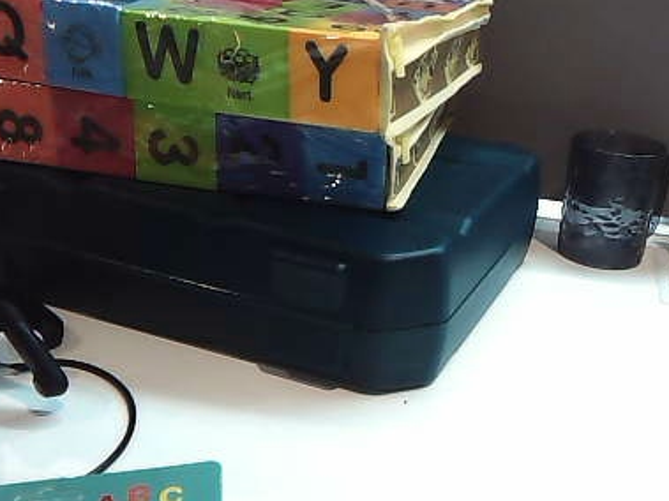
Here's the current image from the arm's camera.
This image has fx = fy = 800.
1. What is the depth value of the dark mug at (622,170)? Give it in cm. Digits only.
63
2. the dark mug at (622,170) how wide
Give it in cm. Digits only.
8
